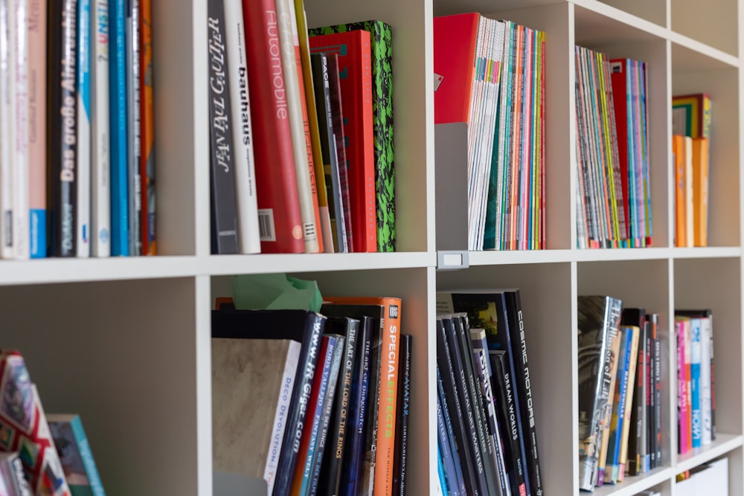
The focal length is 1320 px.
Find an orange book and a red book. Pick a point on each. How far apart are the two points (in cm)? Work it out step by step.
Orange book: at (679, 191), depth ≈ 248.4 cm
Red book: at (356, 126), depth ≈ 172.2 cm
Difference in the image plane ≈ 60.1 cm
Depth difference = 248.4 − 172.2 = 76.2 cm
Distance = √(difference in the image plane² + depth difference²) = √(60.1² + 76.2²) = 97.0 cm
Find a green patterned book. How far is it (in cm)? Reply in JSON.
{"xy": [379, 123], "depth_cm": 175.9}
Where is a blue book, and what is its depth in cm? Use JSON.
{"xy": [696, 382], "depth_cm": 252.3}
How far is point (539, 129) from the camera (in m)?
2.042
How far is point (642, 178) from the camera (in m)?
2.298
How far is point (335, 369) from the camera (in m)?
1.643
